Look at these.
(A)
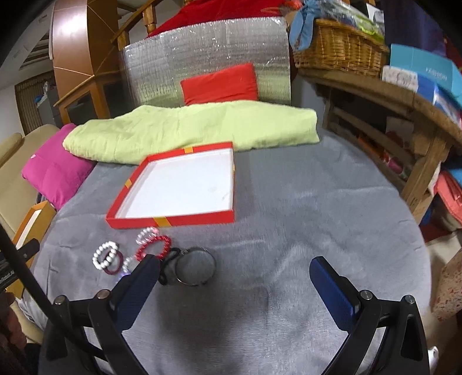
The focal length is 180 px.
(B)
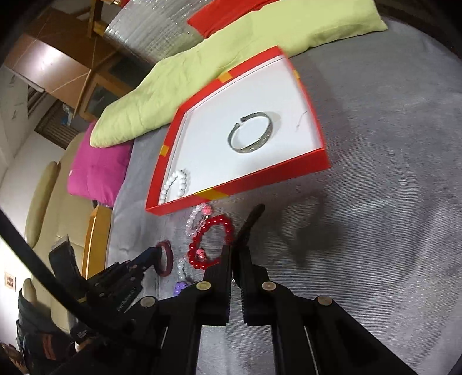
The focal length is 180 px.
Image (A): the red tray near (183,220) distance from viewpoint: 11.5 inches.
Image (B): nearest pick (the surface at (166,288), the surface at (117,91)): The surface at (166,288).
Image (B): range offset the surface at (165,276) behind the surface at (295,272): 3.8 inches.
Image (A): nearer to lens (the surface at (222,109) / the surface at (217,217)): The surface at (217,217).
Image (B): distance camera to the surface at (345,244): 4.3 inches.
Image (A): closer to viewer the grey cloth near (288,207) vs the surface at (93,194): The grey cloth near (288,207).
